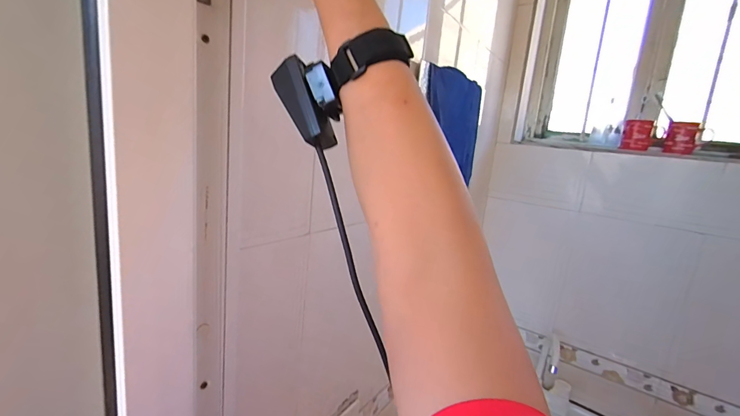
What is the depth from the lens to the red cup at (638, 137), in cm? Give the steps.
Opposite edges: (619, 148), (654, 121)
Real size parallel to the image plane ~ 12.7 cm
Apparent size = sqrt((654 - 619)**2 + (148 - 121)**2) = 44 px
Focal length ~ 350 px
Distance from the camera = focal length * real size / apparent size = 350 * 12.7 / 44 = 101.0 cm
